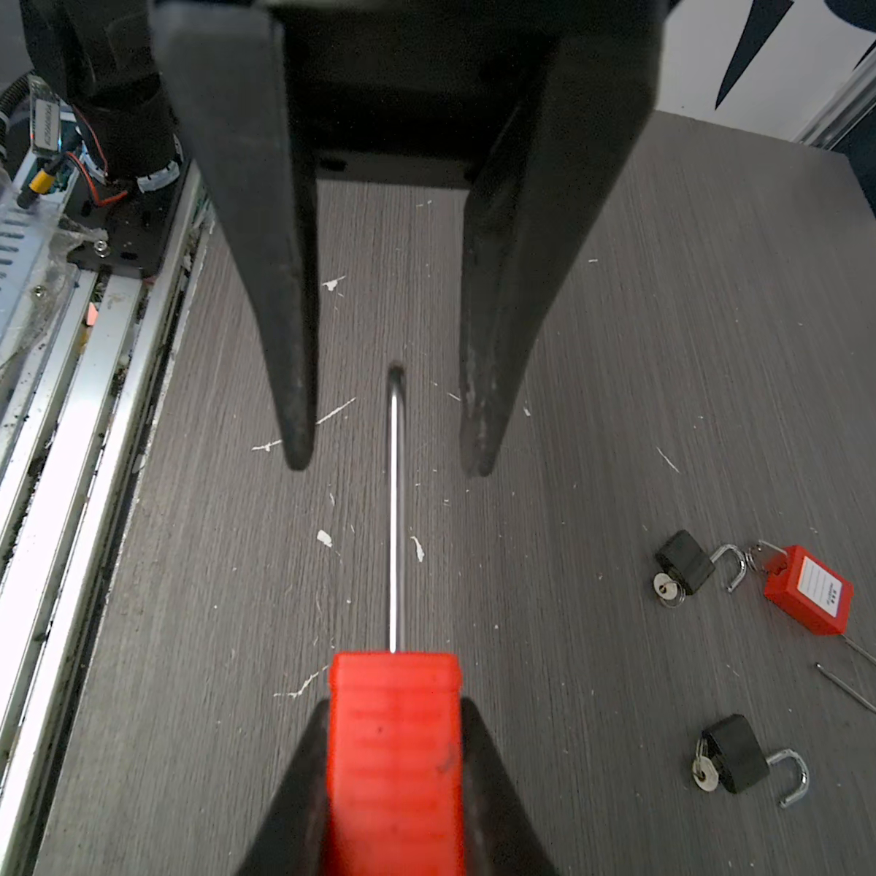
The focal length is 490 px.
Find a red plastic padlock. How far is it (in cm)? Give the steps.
Location: (807, 588)
Edge pixels: (791, 616), (827, 567)
Size in pixels = √((827 − 791)² + (616 − 567)²) = 61 px
Actual size ≈ 4.2 cm
Depth = focal length × actual size ÷ size in pixels = 490 × 4.2 ÷ 61 = 33.7 cm
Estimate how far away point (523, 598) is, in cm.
31.8
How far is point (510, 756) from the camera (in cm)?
28.1
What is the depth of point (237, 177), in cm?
8.6
